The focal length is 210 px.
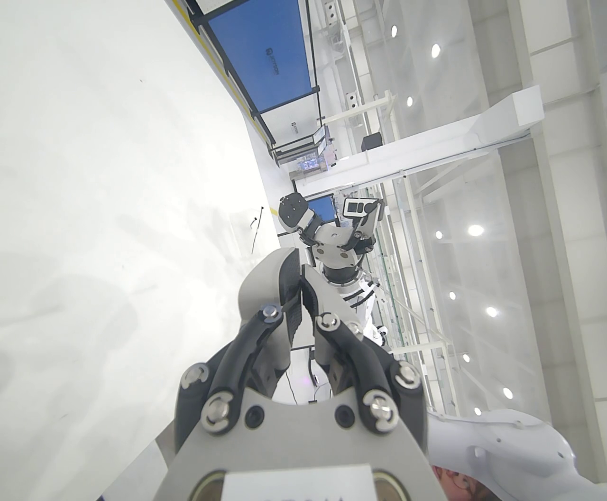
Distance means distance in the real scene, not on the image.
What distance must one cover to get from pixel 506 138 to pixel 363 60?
2.992 m

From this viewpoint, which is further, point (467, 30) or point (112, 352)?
point (467, 30)

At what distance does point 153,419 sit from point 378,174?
11.683 feet

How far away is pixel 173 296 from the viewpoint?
0.218 m

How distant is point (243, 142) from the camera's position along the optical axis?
550 millimetres

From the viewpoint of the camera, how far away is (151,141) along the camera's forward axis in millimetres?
240

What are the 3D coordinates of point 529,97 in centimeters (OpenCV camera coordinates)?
(251.7, -172.6, 229.8)

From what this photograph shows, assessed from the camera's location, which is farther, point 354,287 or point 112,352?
point 354,287

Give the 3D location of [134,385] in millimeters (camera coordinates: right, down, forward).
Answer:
(-125, 99, 162)

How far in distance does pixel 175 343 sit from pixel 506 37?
4407mm

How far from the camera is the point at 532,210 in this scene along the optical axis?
2.659 metres

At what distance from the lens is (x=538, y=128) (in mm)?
2400

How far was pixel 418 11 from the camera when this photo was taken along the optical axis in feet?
10.606

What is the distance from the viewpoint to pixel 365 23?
12.811ft

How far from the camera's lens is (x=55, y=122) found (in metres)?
0.150

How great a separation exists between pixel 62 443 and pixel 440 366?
5559 millimetres

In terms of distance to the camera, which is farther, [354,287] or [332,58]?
[332,58]
